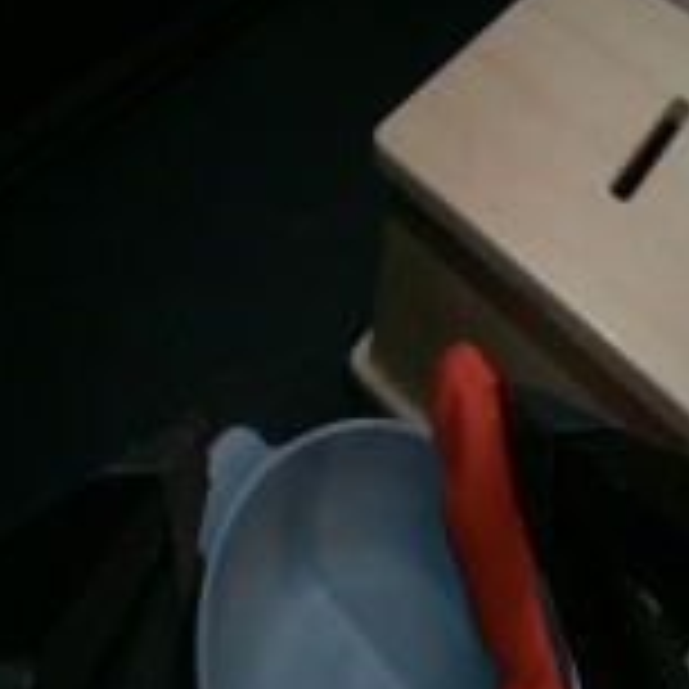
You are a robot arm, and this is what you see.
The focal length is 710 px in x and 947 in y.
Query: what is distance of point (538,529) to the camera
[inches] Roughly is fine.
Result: 5
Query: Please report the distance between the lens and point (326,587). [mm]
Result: 315
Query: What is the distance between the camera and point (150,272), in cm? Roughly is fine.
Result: 41
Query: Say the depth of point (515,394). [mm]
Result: 135
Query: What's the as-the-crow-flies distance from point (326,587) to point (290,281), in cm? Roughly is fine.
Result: 15
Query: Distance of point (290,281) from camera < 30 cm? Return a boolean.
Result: false
